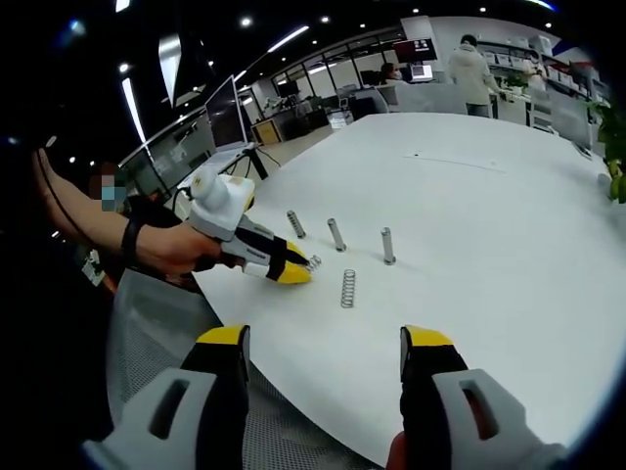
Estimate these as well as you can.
Pixel (277, 186) lies at roughly 0.62 meters from the camera.
The estimated depth of pixel (281, 200) from the camera is 0.54 meters.
In terms of distance to the camera, between pixel (342, 79) and pixel (231, 184) the larger belongs to pixel (342, 79).
Straight-line distance, pixel (277, 186) to pixel (354, 372): 0.56 meters.
